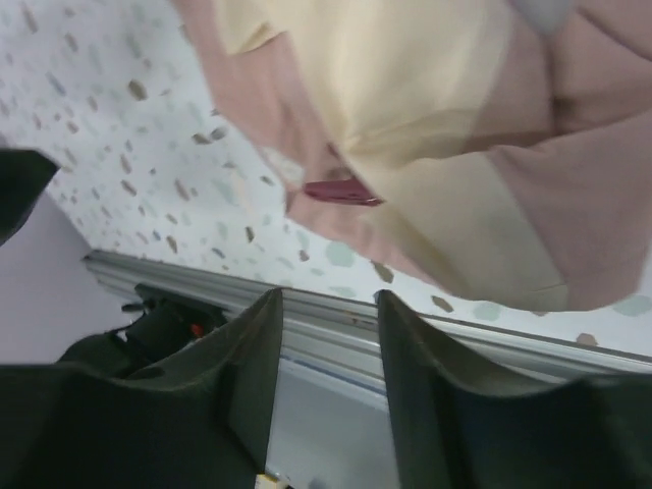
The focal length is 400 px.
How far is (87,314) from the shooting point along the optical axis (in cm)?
68.9

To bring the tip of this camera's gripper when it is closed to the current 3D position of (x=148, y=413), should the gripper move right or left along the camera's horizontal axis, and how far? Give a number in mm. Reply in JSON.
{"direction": "left", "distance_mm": 19}

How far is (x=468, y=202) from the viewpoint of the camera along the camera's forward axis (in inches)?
4.62

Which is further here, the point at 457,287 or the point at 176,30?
the point at 176,30

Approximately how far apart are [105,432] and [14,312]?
74.5 centimetres

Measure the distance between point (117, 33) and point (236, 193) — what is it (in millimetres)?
119

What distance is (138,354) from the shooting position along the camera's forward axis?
0.440m

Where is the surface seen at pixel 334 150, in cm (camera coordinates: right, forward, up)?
(0.0, 18.6, 4.7)

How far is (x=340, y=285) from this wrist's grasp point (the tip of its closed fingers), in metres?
0.124

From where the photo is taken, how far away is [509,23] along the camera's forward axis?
0.366 ft

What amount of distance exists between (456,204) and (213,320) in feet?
1.279

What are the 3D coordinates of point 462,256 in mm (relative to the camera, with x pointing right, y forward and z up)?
(39, 124, -2)

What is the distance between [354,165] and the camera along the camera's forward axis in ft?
0.468

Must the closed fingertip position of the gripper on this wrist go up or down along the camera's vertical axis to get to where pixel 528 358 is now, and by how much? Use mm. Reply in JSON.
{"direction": "down", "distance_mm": 40}

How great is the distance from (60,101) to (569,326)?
0.422 metres

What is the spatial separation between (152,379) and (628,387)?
0.217 ft

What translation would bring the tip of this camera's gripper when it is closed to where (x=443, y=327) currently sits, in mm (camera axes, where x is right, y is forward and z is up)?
(67, 89, -28)

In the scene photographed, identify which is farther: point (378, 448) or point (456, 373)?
point (378, 448)

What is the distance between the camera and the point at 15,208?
0.663 ft

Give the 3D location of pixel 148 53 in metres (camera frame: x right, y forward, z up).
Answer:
(-0.111, 0.237, 0.118)

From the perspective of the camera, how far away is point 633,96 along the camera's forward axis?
0.118 meters

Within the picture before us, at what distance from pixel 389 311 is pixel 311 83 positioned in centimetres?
8.2

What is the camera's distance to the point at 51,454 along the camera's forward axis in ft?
0.105

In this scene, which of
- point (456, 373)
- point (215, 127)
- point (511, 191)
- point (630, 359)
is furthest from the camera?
point (215, 127)

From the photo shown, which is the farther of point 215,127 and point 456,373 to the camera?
point 215,127

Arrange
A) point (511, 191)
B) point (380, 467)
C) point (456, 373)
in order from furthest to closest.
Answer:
point (380, 467)
point (511, 191)
point (456, 373)

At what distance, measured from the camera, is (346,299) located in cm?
28.1
